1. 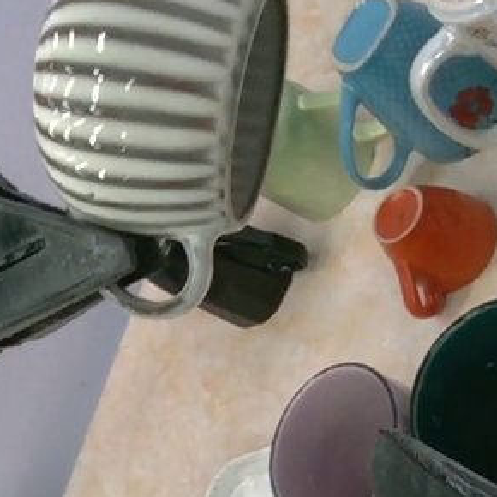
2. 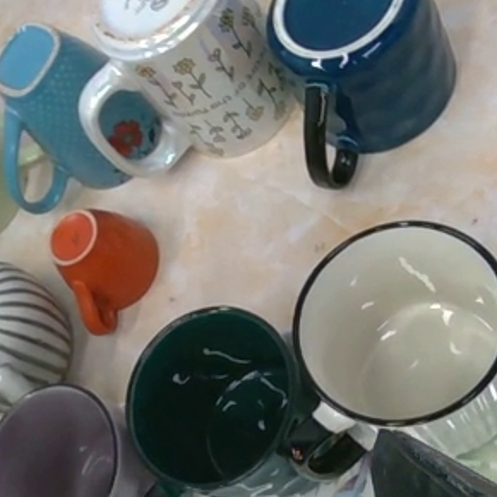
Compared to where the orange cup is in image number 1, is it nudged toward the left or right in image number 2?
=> left
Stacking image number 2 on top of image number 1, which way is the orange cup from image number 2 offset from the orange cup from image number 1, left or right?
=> left
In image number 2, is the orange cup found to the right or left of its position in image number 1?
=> left
